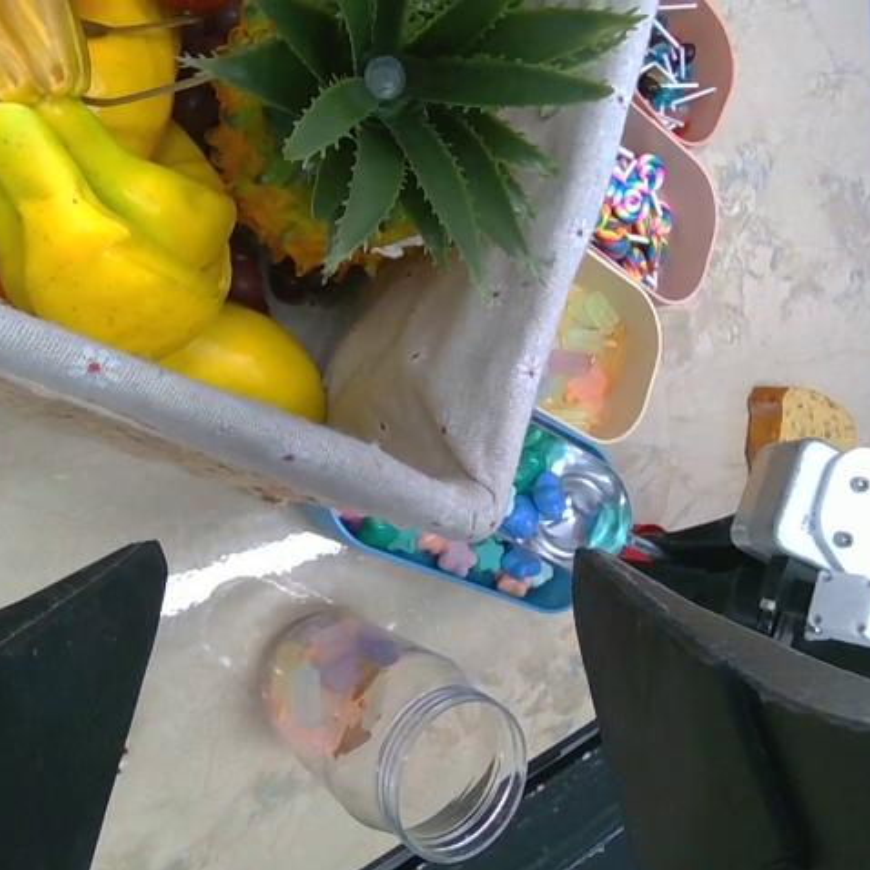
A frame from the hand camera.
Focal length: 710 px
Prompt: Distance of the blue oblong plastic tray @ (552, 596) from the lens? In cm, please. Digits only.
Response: 41.5

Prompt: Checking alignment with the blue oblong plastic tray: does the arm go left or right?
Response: right

